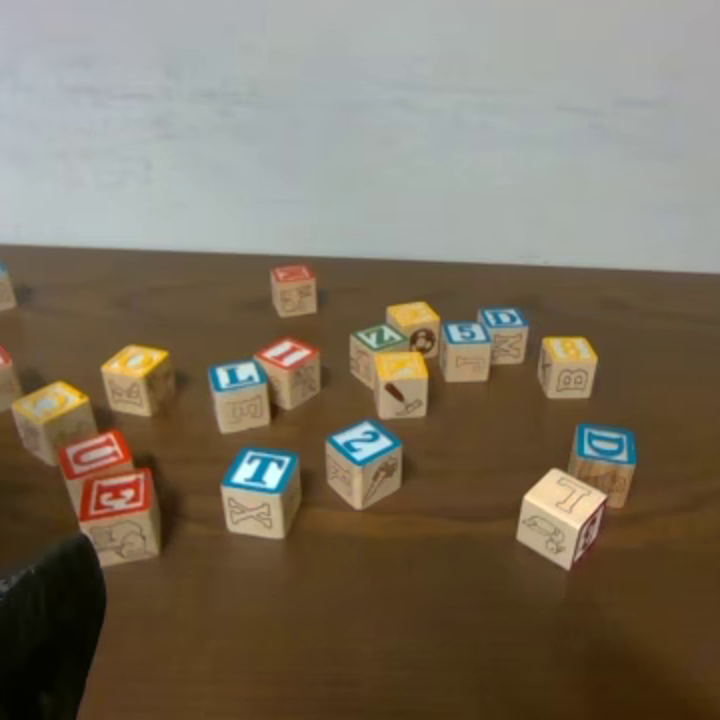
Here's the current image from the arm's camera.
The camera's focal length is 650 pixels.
Q: Suppose the yellow-faced cube at pixel x=137, y=371 and the ball block at pixel x=261, y=491 trade spots. Would the yellow-faced cube at pixel x=137, y=371 then be the one farther left in the image?
A: no
Q: Treating the picture as a map oriented with north at the top, which is further south: the ball block at pixel x=261, y=491 or the yellow-faced cube at pixel x=137, y=371?
A: the ball block
Q: If the wrist camera rolled 180 degrees about its lens axis, on which side of the ball block at pixel x=261, y=491 would the yellow-faced cube at pixel x=137, y=371 appear, left or right?
A: right
